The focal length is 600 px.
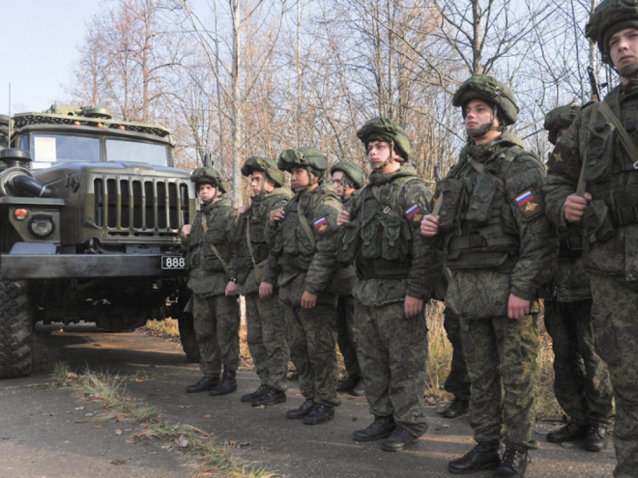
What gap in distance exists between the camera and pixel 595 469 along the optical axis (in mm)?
3013

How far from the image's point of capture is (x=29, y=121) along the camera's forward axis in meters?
6.97

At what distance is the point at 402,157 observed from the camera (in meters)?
3.84

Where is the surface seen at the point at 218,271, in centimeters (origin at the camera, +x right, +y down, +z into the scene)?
(-86, 28, 517)

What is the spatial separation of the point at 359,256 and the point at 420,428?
1.09 meters

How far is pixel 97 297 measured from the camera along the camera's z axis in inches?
236

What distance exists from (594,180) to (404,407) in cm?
175

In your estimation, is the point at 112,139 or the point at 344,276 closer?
the point at 344,276

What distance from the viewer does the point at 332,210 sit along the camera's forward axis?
4.20m

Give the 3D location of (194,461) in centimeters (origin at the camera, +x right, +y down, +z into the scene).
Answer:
(-67, 121, 328)

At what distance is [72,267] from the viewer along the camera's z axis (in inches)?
195

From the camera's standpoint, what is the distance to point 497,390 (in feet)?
10.0

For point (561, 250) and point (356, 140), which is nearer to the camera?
point (561, 250)

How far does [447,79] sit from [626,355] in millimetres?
4471

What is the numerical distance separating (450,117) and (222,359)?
4933mm

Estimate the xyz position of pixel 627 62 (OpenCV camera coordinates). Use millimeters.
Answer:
(1216, -696, 2304)

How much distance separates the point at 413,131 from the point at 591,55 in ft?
9.28

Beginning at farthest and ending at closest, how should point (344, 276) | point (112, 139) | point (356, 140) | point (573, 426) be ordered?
point (356, 140) → point (112, 139) → point (344, 276) → point (573, 426)

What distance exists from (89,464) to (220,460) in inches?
28.9

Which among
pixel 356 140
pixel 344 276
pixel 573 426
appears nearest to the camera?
pixel 573 426

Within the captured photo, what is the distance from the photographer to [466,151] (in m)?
3.18

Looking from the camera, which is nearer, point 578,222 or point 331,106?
point 578,222

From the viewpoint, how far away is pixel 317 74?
952 centimetres
